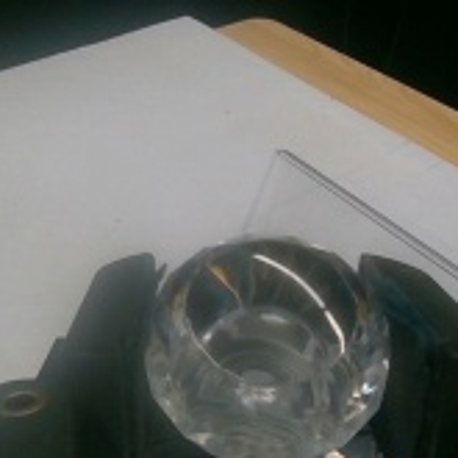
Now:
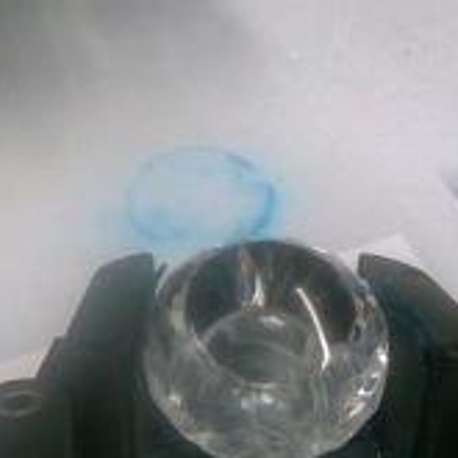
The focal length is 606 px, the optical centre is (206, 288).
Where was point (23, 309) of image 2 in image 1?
out of view
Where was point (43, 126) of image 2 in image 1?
out of view
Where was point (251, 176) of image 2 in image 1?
out of view
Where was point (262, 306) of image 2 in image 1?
moved
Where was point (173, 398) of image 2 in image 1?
moved
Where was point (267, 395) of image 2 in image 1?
moved
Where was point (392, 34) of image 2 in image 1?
[31, 281]
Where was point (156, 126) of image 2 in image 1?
out of view
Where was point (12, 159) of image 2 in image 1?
out of view
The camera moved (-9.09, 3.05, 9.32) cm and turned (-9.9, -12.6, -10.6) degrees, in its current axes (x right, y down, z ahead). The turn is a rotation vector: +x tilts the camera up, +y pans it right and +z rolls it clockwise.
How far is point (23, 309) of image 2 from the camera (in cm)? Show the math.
In image 1: out of view, so can't triangulate
Depth by eye ≈ 17.5 cm
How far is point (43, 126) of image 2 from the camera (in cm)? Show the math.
In image 1: out of view, so can't triangulate
Depth by eye ≈ 22.0 cm
